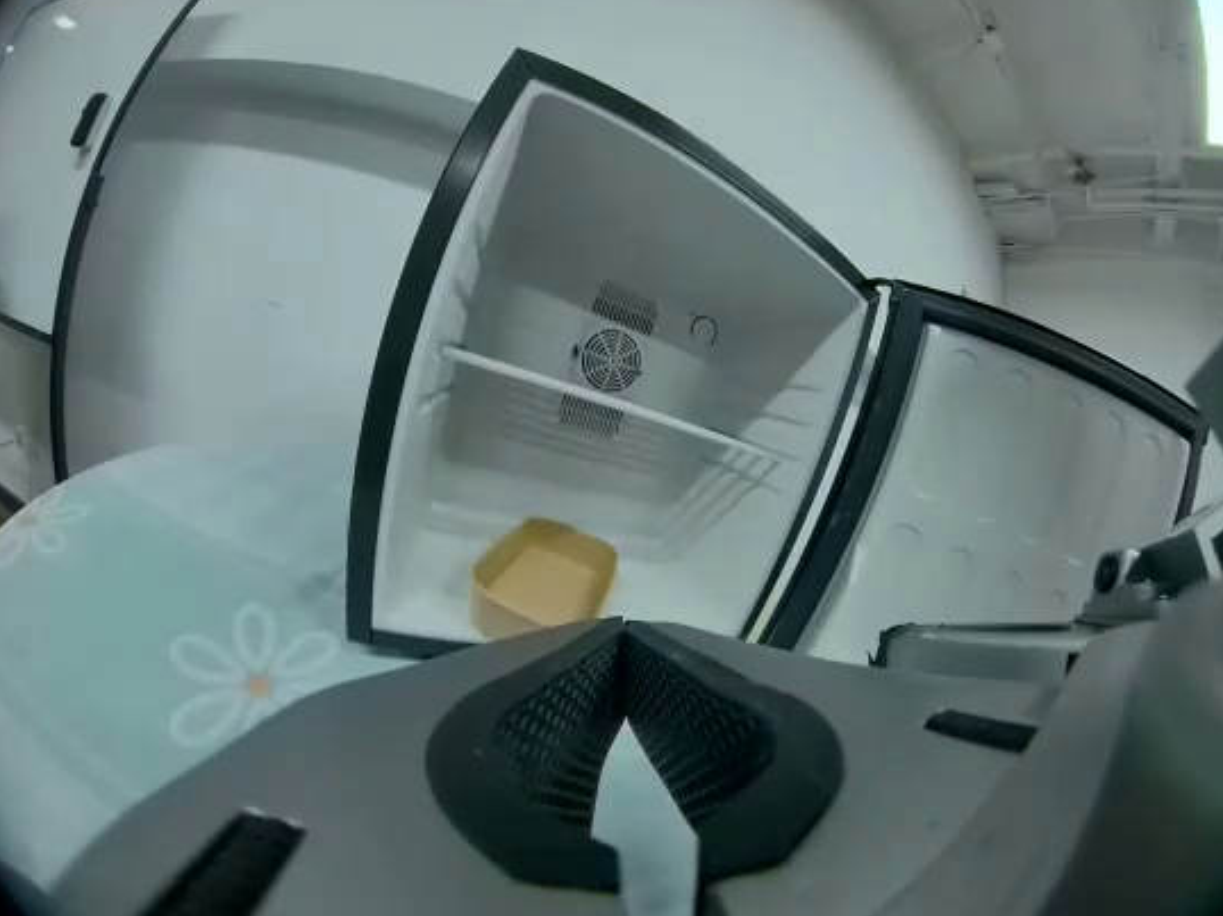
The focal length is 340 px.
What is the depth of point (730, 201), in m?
0.242
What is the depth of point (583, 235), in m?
0.358
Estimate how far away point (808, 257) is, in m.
0.282
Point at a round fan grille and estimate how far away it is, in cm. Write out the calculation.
Pixel: (610, 355)
Endpoints: (583, 361), (639, 361)
Size in the image = 639 − 583 = 56 px
Real size ≈ 7.7 cm
Depth = focal length × real size ÷ size in the image = 340 × 7.7 ÷ 56 = 46.8 cm
